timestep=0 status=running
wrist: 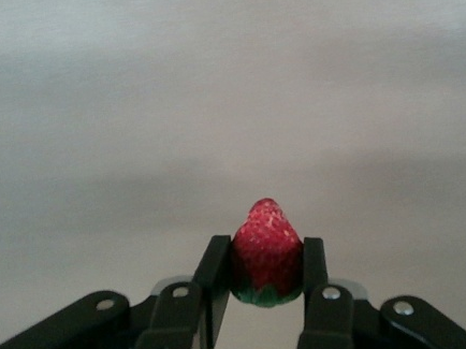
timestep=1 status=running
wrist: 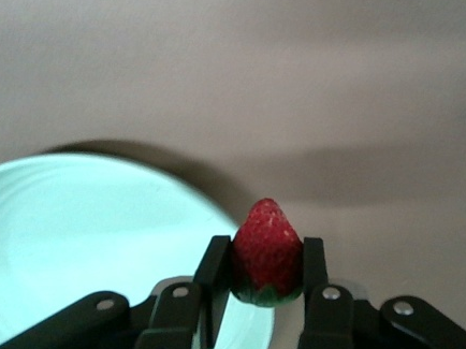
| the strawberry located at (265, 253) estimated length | 3.8 cm |
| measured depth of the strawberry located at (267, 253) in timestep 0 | 14.3 cm |
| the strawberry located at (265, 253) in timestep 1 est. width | 2.6 cm |
